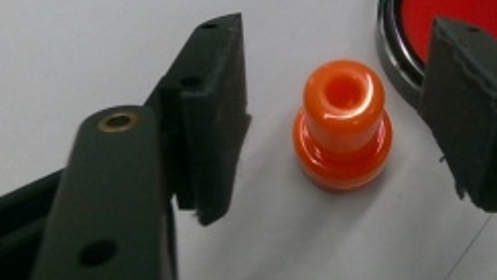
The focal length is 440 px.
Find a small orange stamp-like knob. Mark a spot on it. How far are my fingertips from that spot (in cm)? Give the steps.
Where the fingertips would meet: pixel (325, 74), depth ≈ 10.8 cm
Small orange stamp-like knob: pixel (343, 128), depth ≈ 9.4 cm
Ahead = object depth - fingertip depth = 9.4 - 10.8 = -1.4 cm
Right of the fingertips ≈ 0.3 cm
Down from the fingertips ≈ 1.2 cm
Straight-line distance = sqrt(ahead^2 + right^2 + down^2) = sqrt((-1.4)^2 + 0.3^2 + 1.2^2) = 1.9 cm
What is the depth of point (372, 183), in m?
0.121
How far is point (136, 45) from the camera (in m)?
0.145
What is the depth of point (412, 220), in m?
0.116
